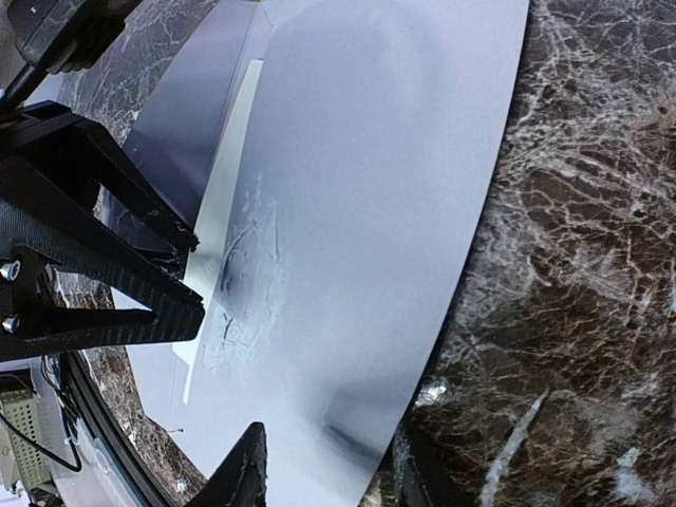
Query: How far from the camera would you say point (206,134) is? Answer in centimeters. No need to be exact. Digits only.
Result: 15
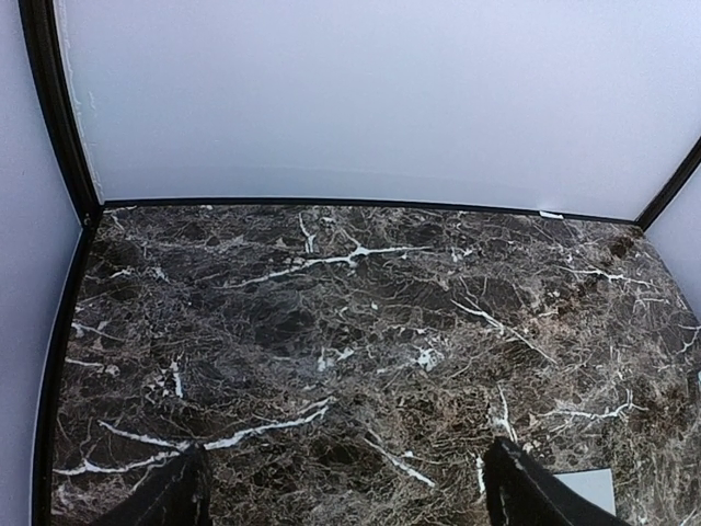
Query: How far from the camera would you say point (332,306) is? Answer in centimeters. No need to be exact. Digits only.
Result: 43
